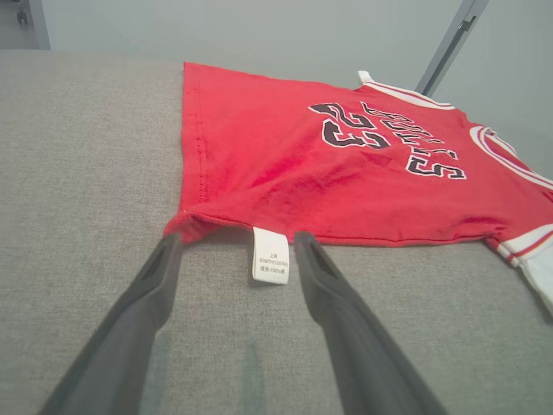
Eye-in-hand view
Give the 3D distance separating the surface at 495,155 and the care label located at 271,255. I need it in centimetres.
33.1 cm.
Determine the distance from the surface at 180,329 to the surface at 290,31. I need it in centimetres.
71.5 cm.
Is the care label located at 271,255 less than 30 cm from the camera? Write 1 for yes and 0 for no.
1
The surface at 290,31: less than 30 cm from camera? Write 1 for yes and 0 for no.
0
